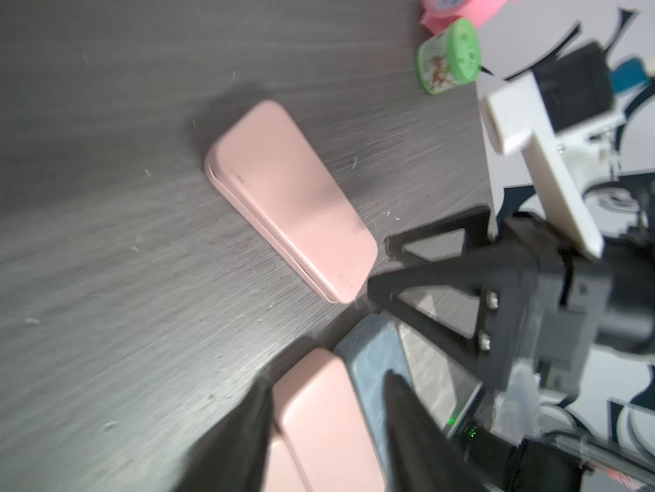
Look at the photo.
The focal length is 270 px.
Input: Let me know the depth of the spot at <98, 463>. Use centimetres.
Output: 15.9 centimeters.
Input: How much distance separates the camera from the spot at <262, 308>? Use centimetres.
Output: 22.2 centimeters.
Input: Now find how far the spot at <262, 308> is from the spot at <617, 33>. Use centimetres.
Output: 58.9 centimeters.
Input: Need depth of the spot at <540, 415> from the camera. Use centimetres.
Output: 66.7 centimeters.
